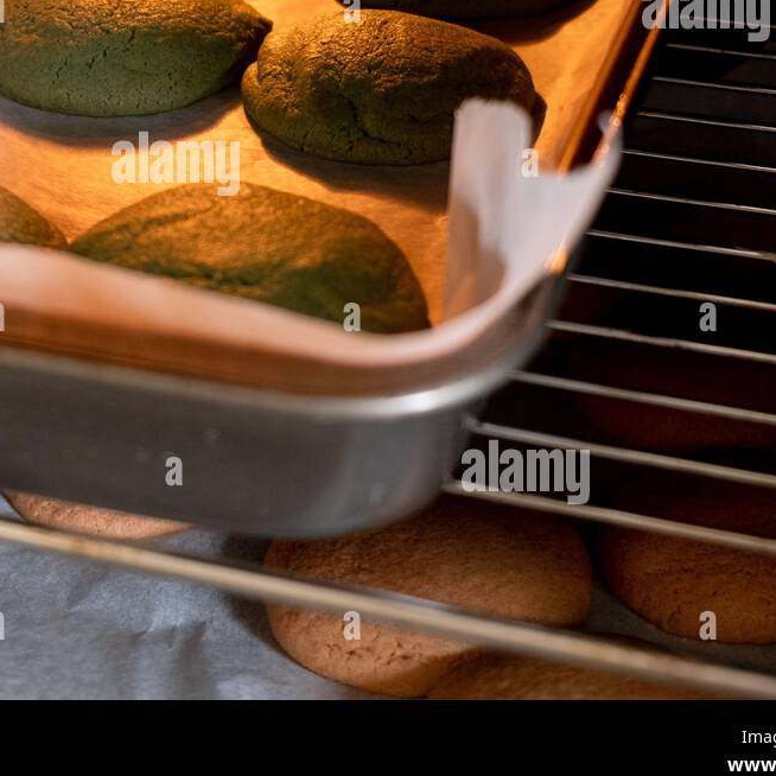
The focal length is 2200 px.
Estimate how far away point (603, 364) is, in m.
0.583
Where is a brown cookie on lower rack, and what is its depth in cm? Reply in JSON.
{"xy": [437, 573], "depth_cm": 51.1}
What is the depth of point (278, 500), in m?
0.423
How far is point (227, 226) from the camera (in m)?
0.517
